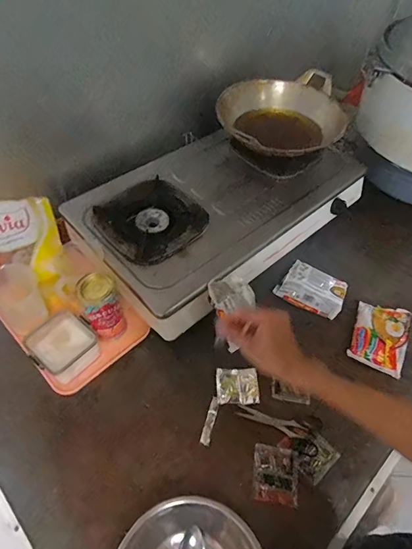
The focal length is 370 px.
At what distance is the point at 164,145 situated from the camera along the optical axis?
961 millimetres

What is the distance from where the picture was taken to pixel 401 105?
2.899 ft

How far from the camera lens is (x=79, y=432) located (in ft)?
2.120

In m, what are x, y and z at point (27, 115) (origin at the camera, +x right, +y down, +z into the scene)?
(-0.419, -0.374, 0.867)

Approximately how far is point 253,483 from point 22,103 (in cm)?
92.2

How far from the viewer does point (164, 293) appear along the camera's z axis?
2.321 ft

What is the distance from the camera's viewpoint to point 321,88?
102.6cm

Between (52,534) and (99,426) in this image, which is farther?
(99,426)

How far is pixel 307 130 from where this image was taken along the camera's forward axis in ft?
3.220

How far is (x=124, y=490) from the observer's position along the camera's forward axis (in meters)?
0.606

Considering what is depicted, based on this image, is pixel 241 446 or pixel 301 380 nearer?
pixel 301 380

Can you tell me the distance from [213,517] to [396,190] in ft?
3.017

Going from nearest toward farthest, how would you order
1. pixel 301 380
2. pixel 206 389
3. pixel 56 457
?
pixel 301 380 < pixel 56 457 < pixel 206 389

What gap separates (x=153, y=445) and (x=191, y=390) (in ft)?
0.384

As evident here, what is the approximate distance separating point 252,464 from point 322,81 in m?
0.961

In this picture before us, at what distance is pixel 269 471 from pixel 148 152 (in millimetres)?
780

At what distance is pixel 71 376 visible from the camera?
0.698 metres

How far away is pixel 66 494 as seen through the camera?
1.957ft

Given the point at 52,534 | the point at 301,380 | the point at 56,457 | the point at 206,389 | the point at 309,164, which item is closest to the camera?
the point at 301,380

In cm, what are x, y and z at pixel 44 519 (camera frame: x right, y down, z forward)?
(-25.1, 38.1, 57.2)

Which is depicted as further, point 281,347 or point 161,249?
point 161,249

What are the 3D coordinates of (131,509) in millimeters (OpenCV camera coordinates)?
(-119, 378, 592)

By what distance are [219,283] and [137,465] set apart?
351 mm
